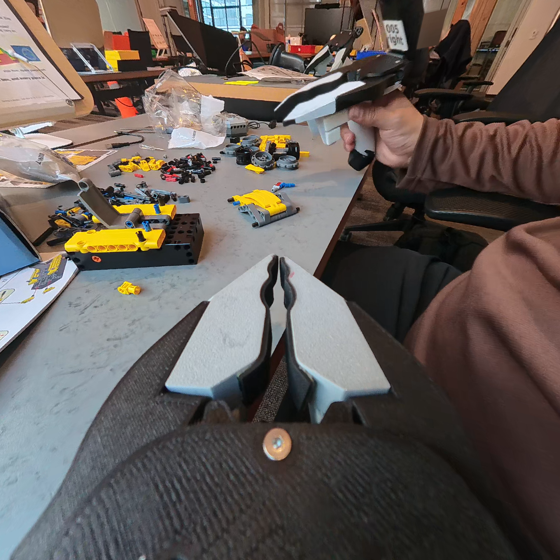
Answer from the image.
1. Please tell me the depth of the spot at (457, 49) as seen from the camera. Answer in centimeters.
206.6 cm.
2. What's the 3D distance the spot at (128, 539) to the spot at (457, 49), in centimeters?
330.3 cm.
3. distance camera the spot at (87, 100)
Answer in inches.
19.5 in.
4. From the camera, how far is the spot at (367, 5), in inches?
91.3 in.
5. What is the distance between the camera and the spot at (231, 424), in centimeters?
5.3 cm.
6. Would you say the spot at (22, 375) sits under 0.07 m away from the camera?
No.
